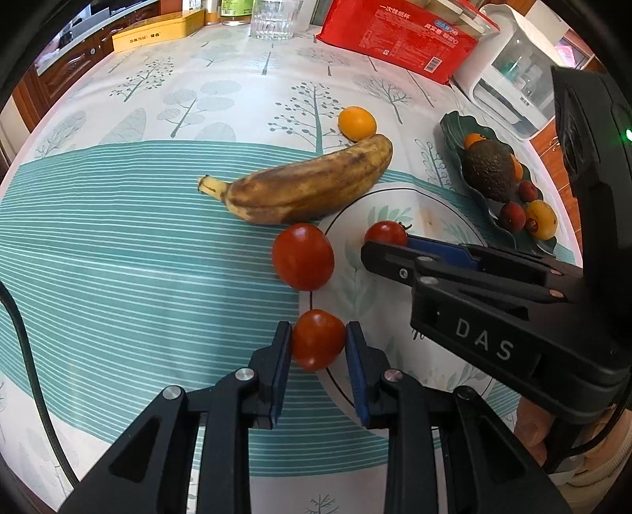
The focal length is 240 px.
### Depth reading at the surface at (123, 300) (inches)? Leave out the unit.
4.4

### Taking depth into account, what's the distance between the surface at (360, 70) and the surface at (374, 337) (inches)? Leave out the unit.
14.1

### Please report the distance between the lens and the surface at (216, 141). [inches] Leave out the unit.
6.5

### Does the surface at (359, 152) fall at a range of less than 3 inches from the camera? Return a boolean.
False

